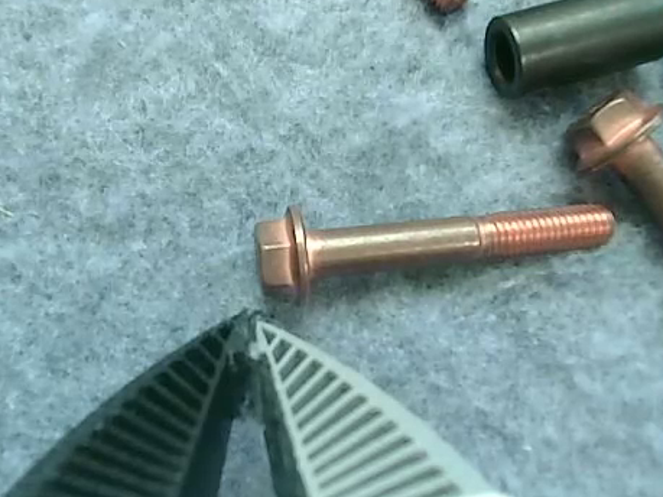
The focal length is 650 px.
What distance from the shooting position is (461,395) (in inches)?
5.56

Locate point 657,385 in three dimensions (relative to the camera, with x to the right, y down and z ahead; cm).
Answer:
(6.9, 2.9, 14.4)

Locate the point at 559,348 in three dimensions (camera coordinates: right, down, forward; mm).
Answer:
(49, 21, 143)

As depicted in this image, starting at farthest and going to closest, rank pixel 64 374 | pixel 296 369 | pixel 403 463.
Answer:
pixel 64 374
pixel 296 369
pixel 403 463

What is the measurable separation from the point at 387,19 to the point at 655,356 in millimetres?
93

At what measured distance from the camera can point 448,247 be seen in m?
0.135

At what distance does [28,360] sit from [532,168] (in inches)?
4.60

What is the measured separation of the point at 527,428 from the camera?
0.465ft

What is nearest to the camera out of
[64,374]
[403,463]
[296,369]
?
[403,463]

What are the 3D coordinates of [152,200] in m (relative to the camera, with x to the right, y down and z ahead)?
(-0.039, -0.011, 0.140)

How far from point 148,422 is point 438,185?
8.0cm

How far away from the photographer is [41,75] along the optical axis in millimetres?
141

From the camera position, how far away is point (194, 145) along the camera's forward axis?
0.466ft

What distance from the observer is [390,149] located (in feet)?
0.475

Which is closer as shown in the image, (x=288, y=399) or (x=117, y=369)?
(x=288, y=399)

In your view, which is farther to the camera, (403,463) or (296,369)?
(296,369)

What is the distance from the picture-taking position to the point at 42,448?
0.135m

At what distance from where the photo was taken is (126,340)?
5.42 inches

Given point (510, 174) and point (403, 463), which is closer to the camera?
point (403, 463)

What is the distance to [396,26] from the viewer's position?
0.147 m

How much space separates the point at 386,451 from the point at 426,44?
0.093m

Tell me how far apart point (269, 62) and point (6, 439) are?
9.9cm

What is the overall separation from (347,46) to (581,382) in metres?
0.089
